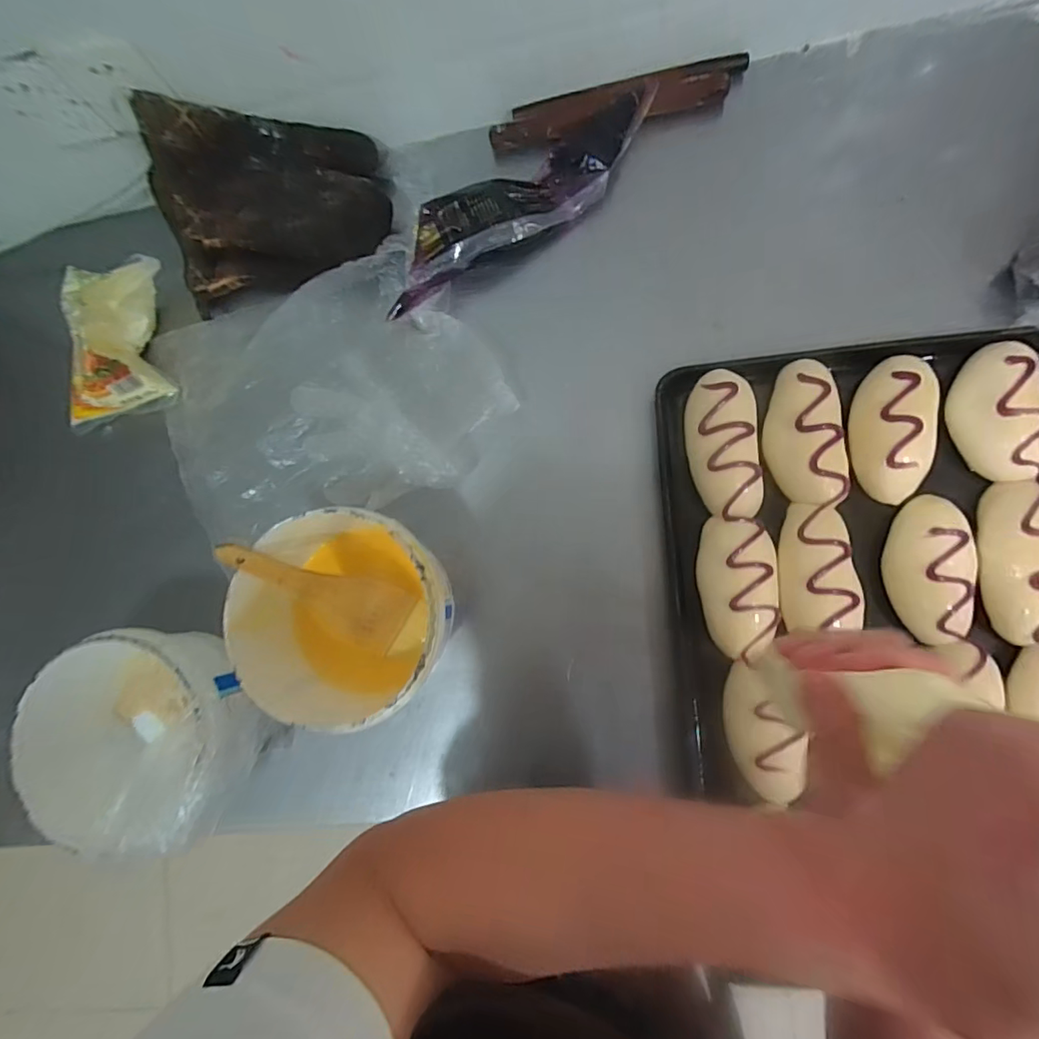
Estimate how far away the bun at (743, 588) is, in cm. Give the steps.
Edges: (732, 520), (739, 659)
Physical size: about 14.2 cm
Size in pixels = sqrt((739 - 732)^2 + (659 - 520)^2) = 139 px
Focal length: about 510 px
Distance = focal length * physical size / size in pixels = 510 * 14.2 / 139 = 52.1 cm
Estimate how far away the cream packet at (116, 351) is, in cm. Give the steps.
Edges: (71, 266), (92, 425)
Physical size: about 19.4 cm
Size in pixels = sqrt((92 - 71)^2 + (425 - 266)^2) = 160 px
Distance = focal length * physical size / size in pixels = 510 * 19.4 / 160 = 61.8 cm
